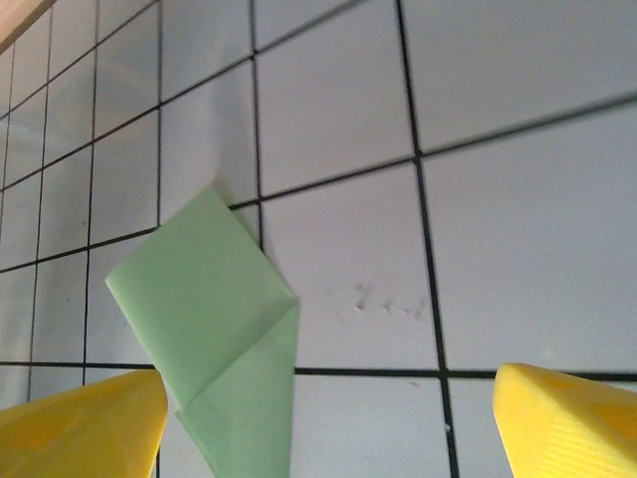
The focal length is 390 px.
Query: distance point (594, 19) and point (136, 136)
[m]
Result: I get 0.309 m.
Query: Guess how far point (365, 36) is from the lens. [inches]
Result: About 8.4 in.
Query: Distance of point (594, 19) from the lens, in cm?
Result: About 15.6 cm.
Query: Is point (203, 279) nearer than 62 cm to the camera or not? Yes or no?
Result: Yes
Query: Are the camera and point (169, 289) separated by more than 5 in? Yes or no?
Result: Yes
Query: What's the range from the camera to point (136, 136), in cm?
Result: The camera is 32.2 cm from point (136, 136).
